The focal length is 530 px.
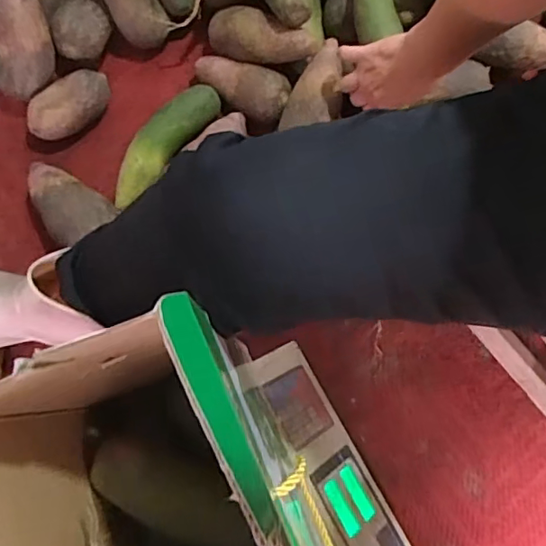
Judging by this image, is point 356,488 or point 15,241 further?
point 15,241

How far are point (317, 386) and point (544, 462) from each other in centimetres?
28.3

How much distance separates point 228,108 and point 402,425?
47.3 cm

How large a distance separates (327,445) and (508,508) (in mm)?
227

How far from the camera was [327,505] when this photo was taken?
0.57 m

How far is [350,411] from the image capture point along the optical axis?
2.115ft

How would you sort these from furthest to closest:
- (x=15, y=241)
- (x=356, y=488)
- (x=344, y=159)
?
(x=15, y=241) > (x=356, y=488) > (x=344, y=159)

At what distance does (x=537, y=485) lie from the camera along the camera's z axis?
633 millimetres

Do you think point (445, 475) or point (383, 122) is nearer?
point (383, 122)

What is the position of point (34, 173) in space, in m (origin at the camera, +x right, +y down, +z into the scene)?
(-0.301, -0.127, 0.671)

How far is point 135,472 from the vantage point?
42.2cm

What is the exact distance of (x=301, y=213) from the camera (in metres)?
0.29

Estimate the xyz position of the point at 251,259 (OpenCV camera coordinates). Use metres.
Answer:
(-0.012, -0.008, 0.298)

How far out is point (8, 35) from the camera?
0.64 m

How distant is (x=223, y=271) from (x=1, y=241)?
0.47 m

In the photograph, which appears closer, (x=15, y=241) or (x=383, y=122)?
(x=383, y=122)

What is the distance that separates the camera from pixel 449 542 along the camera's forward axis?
61.9 cm

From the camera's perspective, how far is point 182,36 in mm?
750

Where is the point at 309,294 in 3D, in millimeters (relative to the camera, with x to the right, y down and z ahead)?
(22, 12, 312)

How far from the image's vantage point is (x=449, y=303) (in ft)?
1.14

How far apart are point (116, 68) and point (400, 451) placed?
2.083ft

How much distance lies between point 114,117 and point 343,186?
551mm

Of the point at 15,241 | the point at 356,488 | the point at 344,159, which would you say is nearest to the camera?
the point at 344,159
